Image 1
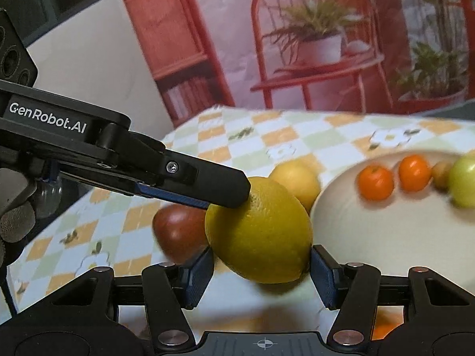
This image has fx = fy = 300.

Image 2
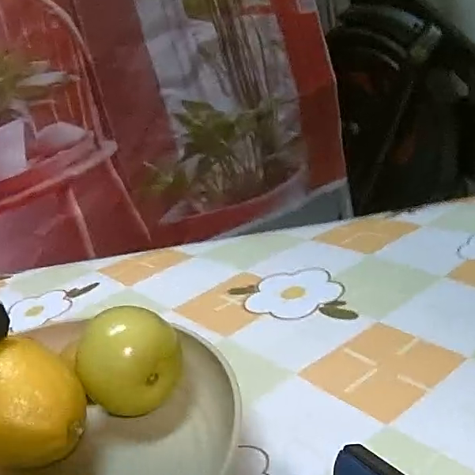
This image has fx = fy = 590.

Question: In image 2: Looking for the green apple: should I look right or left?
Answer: left

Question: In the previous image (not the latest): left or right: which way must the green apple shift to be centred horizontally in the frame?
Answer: left

